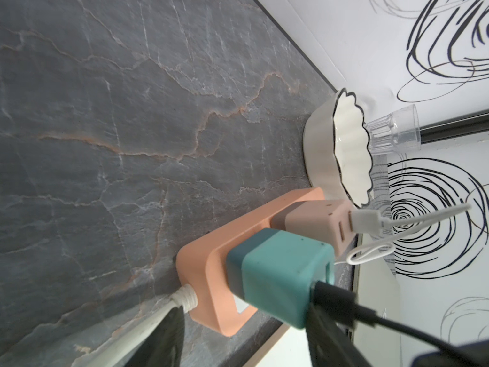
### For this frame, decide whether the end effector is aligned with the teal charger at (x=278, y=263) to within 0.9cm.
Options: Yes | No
No

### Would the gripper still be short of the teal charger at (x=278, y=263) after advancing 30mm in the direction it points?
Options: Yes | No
No

